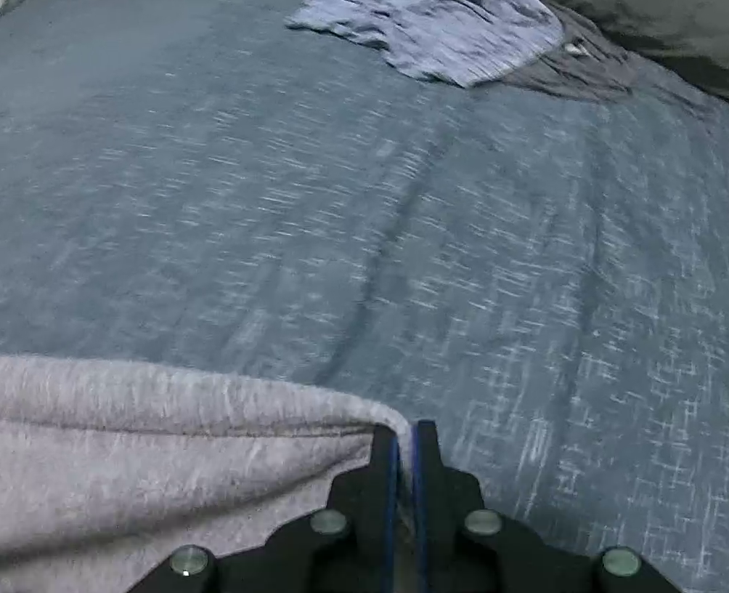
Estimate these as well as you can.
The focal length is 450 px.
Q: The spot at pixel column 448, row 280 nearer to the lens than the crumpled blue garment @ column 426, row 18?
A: Yes
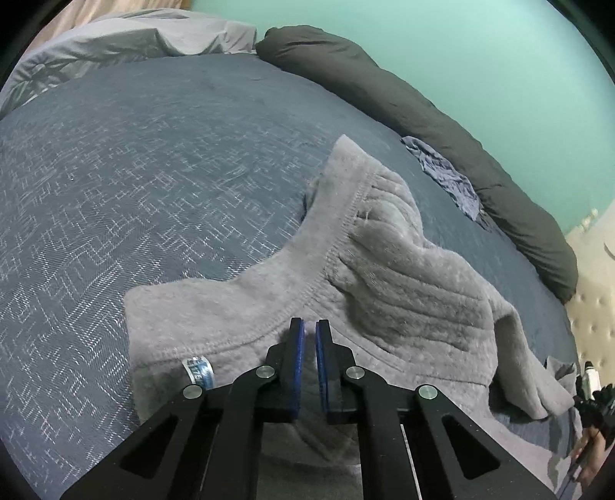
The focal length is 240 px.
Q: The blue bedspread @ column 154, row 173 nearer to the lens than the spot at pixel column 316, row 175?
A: Yes
